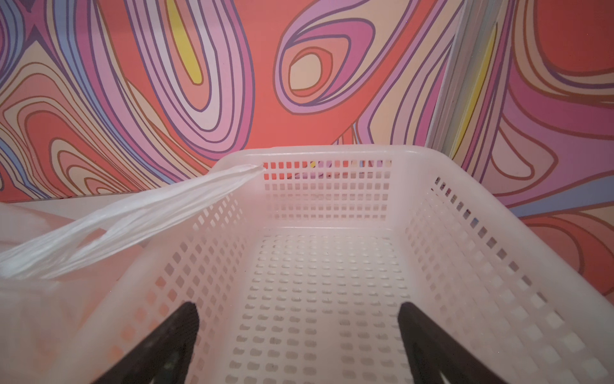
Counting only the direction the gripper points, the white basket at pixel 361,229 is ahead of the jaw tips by 18.4cm.
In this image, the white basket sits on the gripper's right.
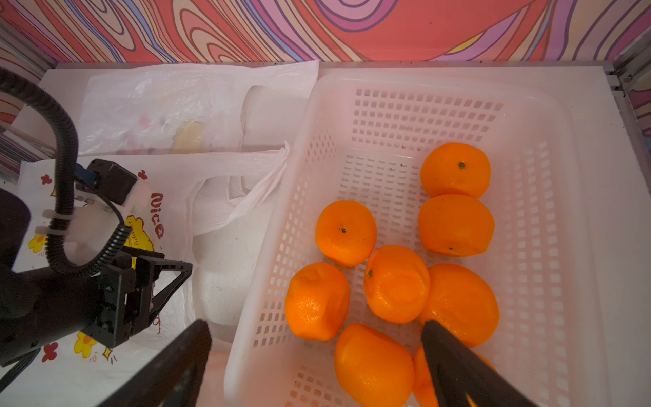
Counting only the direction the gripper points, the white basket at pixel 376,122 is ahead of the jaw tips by 26.9cm.
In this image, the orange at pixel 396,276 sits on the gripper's right.
